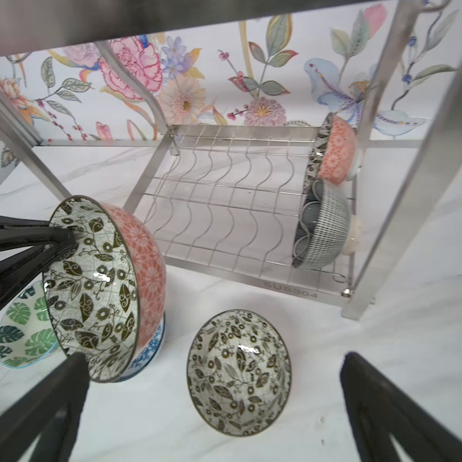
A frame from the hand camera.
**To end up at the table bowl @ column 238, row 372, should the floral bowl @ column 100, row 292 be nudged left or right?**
right

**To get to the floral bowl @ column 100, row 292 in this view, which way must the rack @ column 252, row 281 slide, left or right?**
left

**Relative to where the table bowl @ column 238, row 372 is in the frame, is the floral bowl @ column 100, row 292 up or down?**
up

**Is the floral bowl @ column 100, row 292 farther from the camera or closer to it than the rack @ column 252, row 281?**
closer

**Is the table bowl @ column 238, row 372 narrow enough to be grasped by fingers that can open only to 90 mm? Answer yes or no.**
No

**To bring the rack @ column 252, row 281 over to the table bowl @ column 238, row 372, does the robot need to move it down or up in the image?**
down

